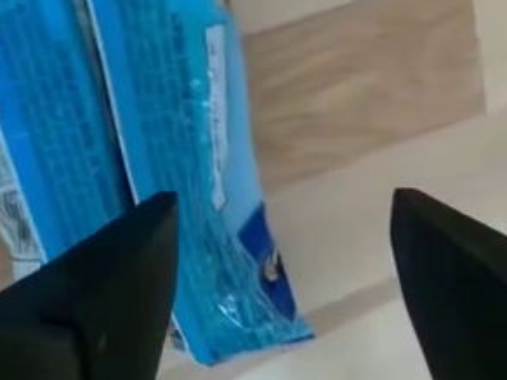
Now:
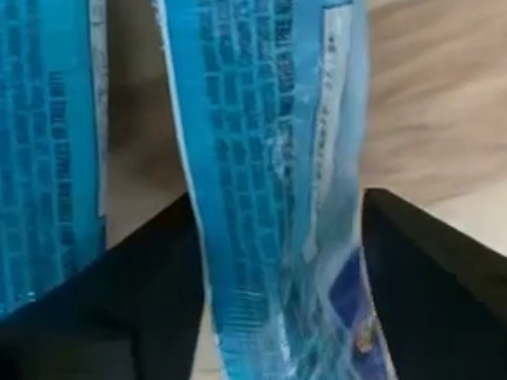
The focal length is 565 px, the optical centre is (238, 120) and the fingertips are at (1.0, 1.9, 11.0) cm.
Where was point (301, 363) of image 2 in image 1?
[217, 281]
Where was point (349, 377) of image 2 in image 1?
[259, 296]
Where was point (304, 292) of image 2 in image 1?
[216, 229]
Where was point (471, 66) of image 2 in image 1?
[340, 71]
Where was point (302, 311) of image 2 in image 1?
[216, 243]
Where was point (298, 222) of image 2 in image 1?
[204, 176]
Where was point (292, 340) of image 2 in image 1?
[208, 264]
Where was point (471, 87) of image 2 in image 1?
[341, 86]
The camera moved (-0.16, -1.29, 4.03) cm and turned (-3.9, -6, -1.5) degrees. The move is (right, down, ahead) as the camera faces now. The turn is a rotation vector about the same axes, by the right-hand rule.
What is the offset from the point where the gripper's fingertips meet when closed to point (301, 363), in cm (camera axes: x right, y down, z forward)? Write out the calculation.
Match in image 1: (217, 281)
Lens distortion: small
Corrected for the turn = (217, 281) rotated by (3.9, 6, 1.5) degrees = (272, 240)
Shift in y = 240 - 363 = -123 px
Pixels from centre = 240 - 120 = 120 px
Depth = (focal length × move down - pixels from centre × move ahead) / shift = (565 × (-1.29) - 120 × 4.03) / (-123) = (-728.85 - 483.6) / (-123) = -1212.45 / (-123) = 9.9 cm
Right of the camera = (x - centre x) × depth / focal length = (301 - 238) × 9.9 / 565 = 1.1 cm
Down from the camera = (y - centre y) × depth / focal length = (363 - 120) × 9.9 / 565 = 4.3 cm
From the fingertips = (right, down, depth) - fingertips = (1.1, 4.3, 9.9) - (1.0, 1.9, 11.0) = (0.1, 2.4, -1.1) cm
Between the fingers? no
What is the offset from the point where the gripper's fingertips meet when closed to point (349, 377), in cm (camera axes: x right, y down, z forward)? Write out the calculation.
Match in image 1: (259, 296)
Lens distortion: small
Corrected for the turn = (259, 296) rotated by (3.9, 6, 1.5) degrees = (314, 257)
Shift in y = 257 - 377 = -120 px
Pixels from centre = 257 - 120 = 137 px
Depth = (focal length × move down - pixels from centre × move ahead) / shift = (565 × (-1.29) - 137 × 4.03) / (-120) = (-728.85 - 552.11) / (-120) = -1280.96 / (-120) = 10.7 cm
Right of the camera = (x - centre x) × depth / focal length = (349 - 238) × 10.7 / 565 = 2.1 cm
Down from the camera = (y - centre y) × depth / focal length = (377 - 120) × 10.7 / 565 = 4.9 cm
From the fingertips = (right, down, depth) - fingertips = (2.1, 4.9, 10.7) - (1.0, 1.9, 11.0) = (1.1, 3.0, -0.3) cm
Between the fingers? no
